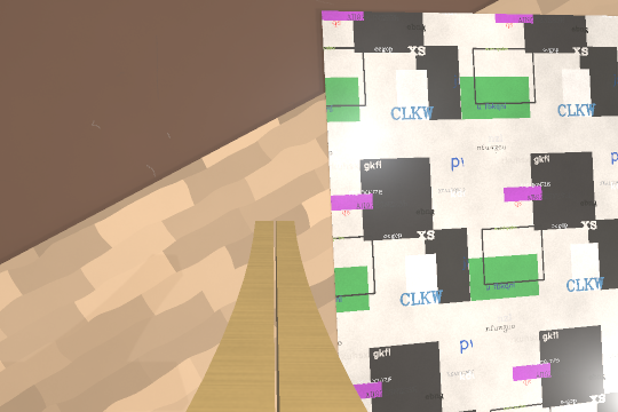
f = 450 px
What left-right shift would put the TCP in line with the sheet of paper located at <486, 210>?
a. 4.6 inches right
b. 4.6 inches left
a
How much should the claw move across and up or down to aim at the spot at pixel <483, 319>?
a. 4.5 inches right, 3.6 inches down
b. 4.5 inches right, 3.6 inches up
c. 4.5 inches left, 3.6 inches down
d. 4.5 inches left, 3.6 inches up
a
How far is it, along the gripper's heading, from the fingertips to the sheet of paper located at <486, 210>?
a. 6.9 inches
b. 3.9 inches
b
sideways offset the spot at pixel <24, 210> vs gripper
a. 4.6 inches right
b. 4.6 inches left
b
How much more must the gripper move forward for its fingers to be level with the spot at pixel <483, 319>?
a. 0.3 inches
b. 2.8 inches
c. 0.7 inches
d. 1.4 inches
b
